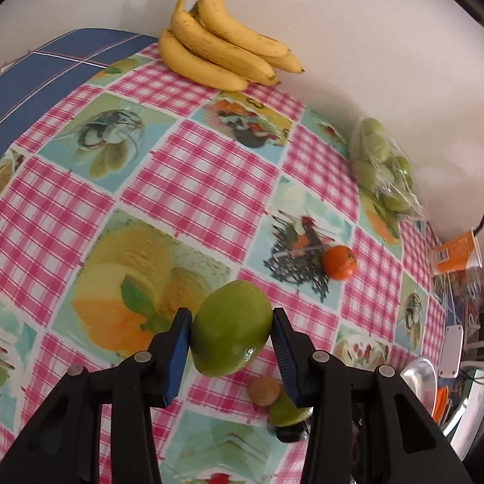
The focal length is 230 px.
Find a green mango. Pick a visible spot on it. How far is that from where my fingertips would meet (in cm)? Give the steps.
Where the fingertips would meet: pixel (228, 315), depth ≈ 13.1 cm
Green mango: pixel (232, 328), depth ≈ 9.6 cm
Forward = object depth - fingertip depth = 9.6 - 13.1 = -3.5 cm
Right of the fingertips ≈ 0.2 cm
Down from the fingertips ≈ -0.3 cm
Total distance = sqrt(forward^2 + right^2 + down^2) = sqrt((-3.5)^2 + 0.2^2 + (-0.3)^2) = 3.5 cm
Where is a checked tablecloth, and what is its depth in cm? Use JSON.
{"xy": [199, 186], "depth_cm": 20.5}
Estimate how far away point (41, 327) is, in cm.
12.7
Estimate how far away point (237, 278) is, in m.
0.19
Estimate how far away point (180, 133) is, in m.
0.21
